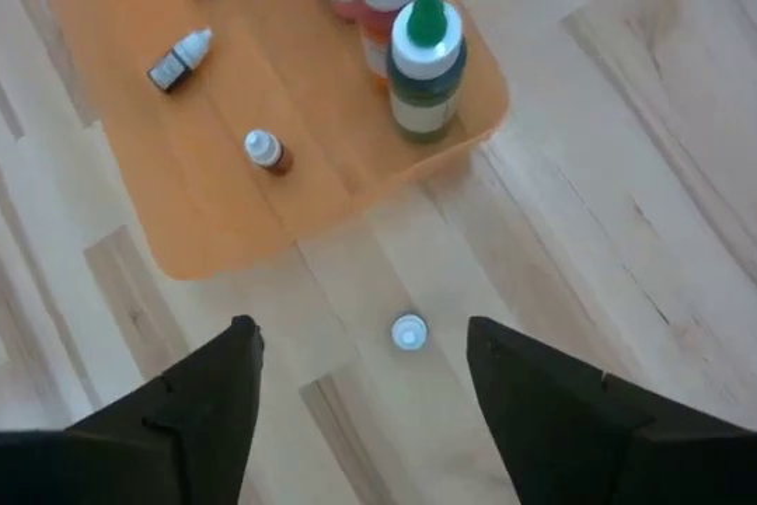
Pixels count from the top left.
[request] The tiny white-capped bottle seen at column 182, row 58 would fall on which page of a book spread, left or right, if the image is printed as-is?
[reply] left
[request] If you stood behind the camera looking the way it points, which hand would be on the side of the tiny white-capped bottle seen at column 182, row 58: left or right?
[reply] left
